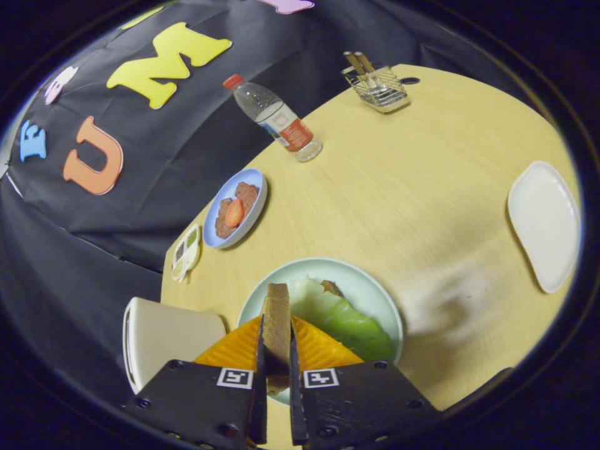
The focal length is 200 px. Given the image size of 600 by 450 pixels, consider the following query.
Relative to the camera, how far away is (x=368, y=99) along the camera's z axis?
29.8cm

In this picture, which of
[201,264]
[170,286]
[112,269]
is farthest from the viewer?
[112,269]

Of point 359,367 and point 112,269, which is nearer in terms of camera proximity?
point 359,367

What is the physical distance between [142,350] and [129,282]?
2.494 ft

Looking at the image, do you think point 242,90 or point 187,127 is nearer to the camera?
point 242,90

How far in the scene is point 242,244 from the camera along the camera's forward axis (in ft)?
1.171

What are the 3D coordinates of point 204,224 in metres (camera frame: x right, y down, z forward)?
(-0.225, -0.002, 0.442)

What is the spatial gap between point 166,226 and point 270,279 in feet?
2.254

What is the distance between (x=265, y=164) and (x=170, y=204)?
0.444m

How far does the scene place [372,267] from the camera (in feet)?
0.662

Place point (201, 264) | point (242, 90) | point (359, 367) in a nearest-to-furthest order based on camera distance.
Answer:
point (359, 367) < point (242, 90) < point (201, 264)

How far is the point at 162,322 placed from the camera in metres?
0.175

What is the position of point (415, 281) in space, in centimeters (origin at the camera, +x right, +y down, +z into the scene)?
(11.4, 6.2, 16.5)

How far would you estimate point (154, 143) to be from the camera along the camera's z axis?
19.30 inches

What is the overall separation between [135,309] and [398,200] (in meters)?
0.353

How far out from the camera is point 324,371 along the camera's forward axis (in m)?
0.063

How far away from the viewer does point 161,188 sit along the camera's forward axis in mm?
597

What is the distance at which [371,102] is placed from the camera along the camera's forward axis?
0.297 metres

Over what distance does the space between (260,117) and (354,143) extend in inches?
6.70

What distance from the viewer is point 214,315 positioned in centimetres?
25.5

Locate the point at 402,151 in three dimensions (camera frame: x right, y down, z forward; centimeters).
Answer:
(15.5, -12.4, 25.1)

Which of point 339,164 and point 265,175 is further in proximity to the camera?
point 265,175

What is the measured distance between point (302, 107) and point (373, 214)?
0.546 meters
